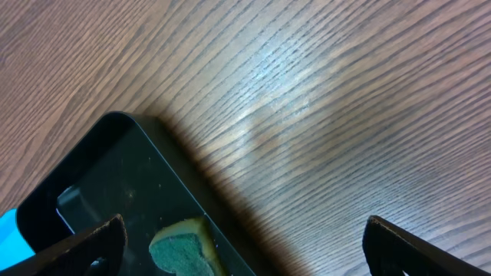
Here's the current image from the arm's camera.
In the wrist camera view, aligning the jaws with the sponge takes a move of 54mm to the left and 107mm down.
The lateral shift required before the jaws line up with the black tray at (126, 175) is 118mm to the left.
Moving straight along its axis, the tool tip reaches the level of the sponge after 84mm.
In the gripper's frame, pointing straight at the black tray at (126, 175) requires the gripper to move down.
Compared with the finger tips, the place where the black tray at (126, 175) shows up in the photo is higher.
